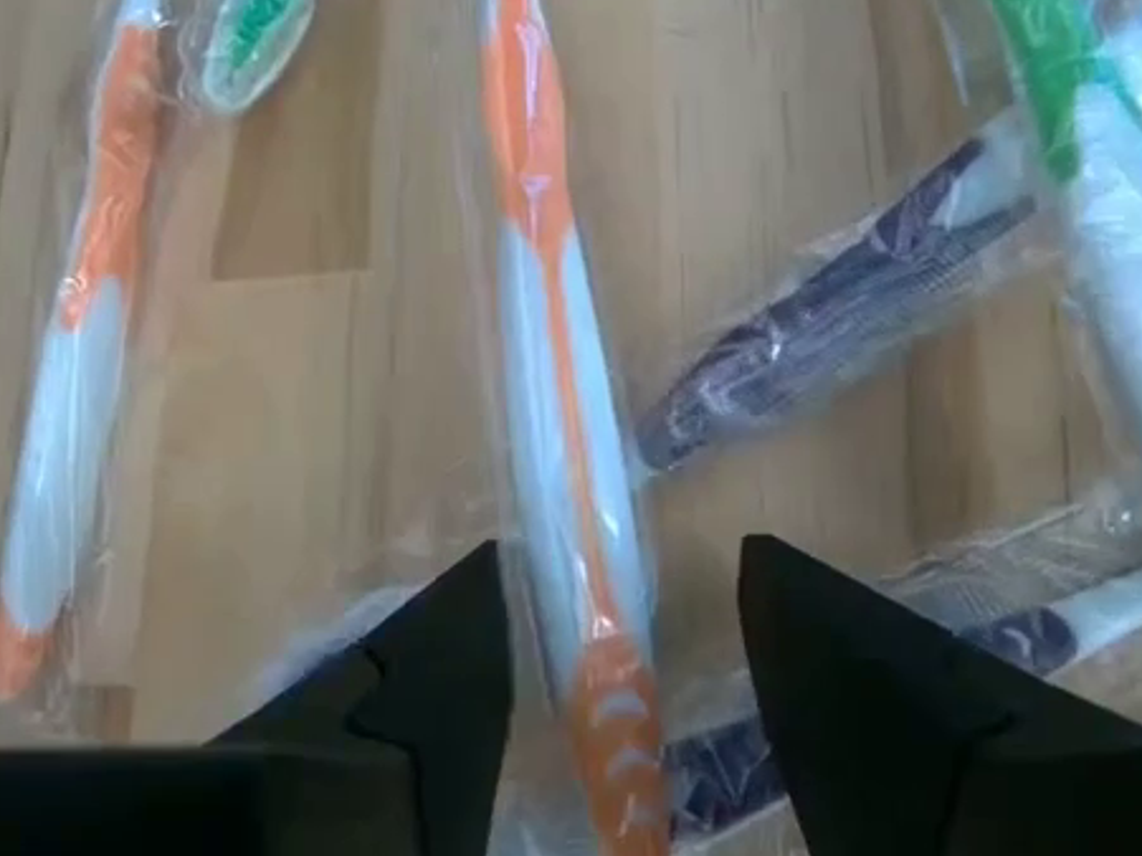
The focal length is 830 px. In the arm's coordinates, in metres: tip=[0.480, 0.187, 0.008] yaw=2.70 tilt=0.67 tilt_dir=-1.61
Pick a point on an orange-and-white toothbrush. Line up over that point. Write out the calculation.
Orange-and-white toothbrush: at (565, 452)
Where the gripper would land: (643, 564)
Gap right in the image ~ -0.006 m
Gap up in the image ~ 0.013 m
Image right, in the arm's axes = (cos(yaw), sin(yaw)) = (cos(2.70), sin(2.70)) = (-0.904, 0.427)
Image up, in the arm's axes = (-sin(yaw), cos(yaw)) = (-0.427, -0.904)
Move = gap right * image right + gap up * image up = -0.006 * (-0.904, 0.427) + 0.013 * (-0.427, -0.904) = (0.000, -0.014) m
Goal = tip + move = (0.480, 0.187) + (0.000, -0.014) = (0.480, 0.173) m
Length of the move = sqrt(0.000**2 + (-0.014)**2) = 0.014 m
Lined up already (within 0.02 m)? 0.014 < 0.02, so yes
